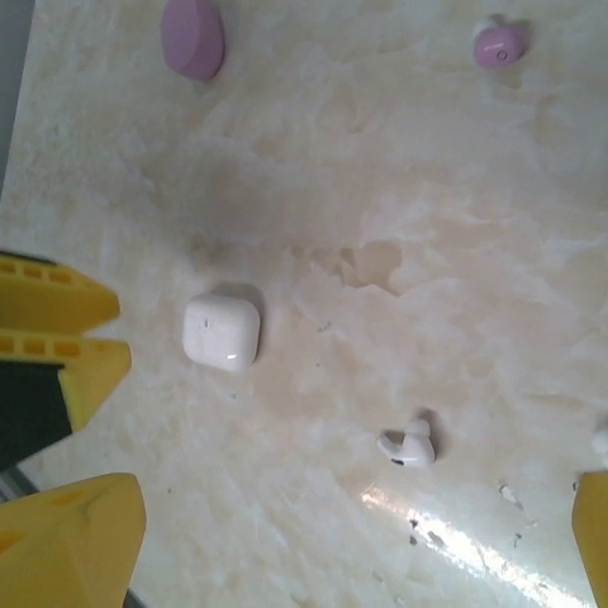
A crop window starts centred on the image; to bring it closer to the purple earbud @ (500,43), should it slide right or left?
right
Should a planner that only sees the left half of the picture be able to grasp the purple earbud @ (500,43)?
no
